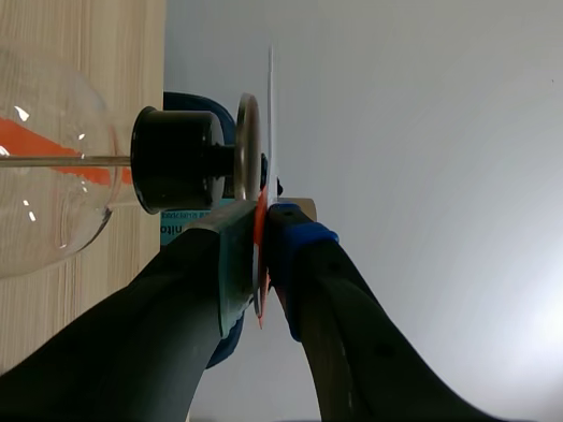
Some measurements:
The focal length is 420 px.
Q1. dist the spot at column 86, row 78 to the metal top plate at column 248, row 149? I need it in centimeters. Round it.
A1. 27 centimeters.

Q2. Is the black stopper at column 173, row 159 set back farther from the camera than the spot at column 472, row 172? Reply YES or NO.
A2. NO.

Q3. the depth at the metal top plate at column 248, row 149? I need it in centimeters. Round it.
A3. 14 centimeters.

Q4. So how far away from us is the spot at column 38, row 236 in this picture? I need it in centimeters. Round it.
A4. 28 centimeters.

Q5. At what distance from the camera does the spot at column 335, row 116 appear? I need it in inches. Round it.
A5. 41 inches.

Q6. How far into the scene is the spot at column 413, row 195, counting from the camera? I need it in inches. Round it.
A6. 47 inches.

